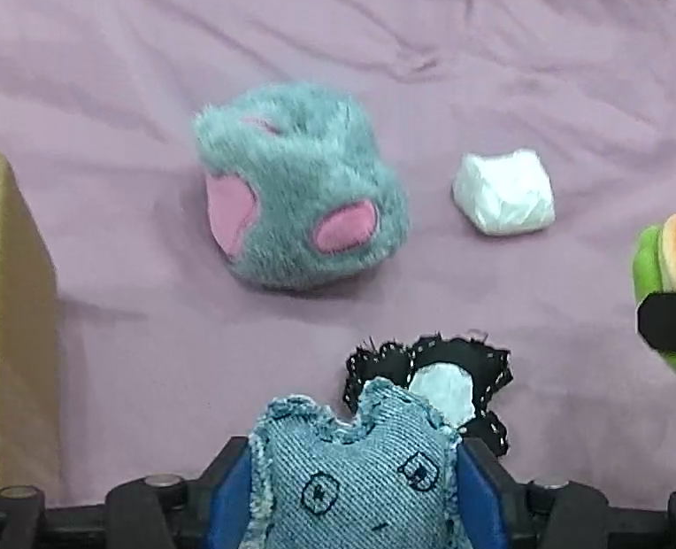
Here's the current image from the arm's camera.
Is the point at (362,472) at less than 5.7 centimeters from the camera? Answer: No
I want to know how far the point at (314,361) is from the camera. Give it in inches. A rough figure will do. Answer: 11 inches
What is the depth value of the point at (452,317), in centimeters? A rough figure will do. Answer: 29 centimeters
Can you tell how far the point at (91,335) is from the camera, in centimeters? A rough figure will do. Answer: 26 centimeters
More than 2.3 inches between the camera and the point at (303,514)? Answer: Yes
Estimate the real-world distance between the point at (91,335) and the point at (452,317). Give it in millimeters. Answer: 155 millimeters
